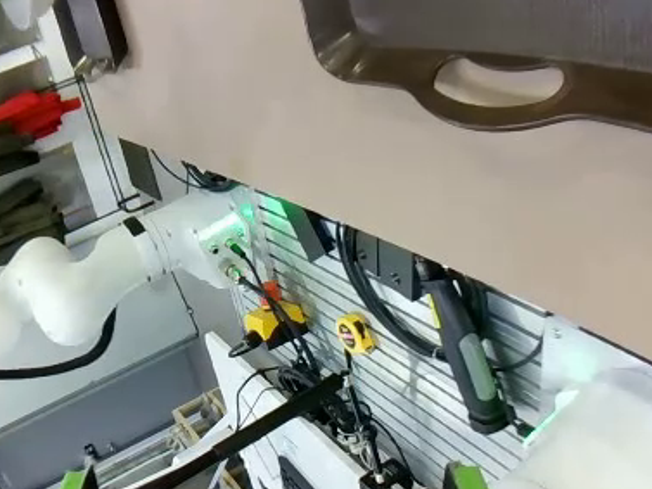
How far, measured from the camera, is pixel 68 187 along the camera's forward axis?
418.2cm

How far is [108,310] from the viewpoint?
95.5 cm

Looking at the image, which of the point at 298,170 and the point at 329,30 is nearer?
the point at 329,30

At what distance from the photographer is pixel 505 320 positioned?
623 mm

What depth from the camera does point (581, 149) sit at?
0.974ft

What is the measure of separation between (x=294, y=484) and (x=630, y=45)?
3.879ft

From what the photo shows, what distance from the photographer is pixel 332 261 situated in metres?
0.89

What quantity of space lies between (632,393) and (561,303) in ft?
0.65

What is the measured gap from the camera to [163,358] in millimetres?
4515

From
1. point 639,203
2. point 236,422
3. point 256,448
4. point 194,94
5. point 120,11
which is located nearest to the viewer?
point 639,203

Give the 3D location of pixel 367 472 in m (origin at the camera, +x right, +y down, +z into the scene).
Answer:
(0.070, 0.353, 0.930)

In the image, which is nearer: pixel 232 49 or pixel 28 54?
pixel 232 49

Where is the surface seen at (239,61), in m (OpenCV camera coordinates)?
(-0.078, -0.173, 0.567)

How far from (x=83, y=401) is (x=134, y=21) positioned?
398.3 cm

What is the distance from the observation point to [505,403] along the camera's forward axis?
0.64 m

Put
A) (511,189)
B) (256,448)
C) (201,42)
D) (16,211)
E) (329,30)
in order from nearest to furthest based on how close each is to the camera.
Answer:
1. (511,189)
2. (329,30)
3. (201,42)
4. (256,448)
5. (16,211)

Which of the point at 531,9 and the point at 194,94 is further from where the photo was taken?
the point at 194,94

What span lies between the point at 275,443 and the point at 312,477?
5.73 inches

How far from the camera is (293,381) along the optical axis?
3.536 ft

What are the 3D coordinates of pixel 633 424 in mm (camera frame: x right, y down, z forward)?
(254, 138, 453)

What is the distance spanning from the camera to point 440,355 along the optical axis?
2.400ft

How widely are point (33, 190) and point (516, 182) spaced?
4242 millimetres

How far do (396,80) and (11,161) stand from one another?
387.2cm
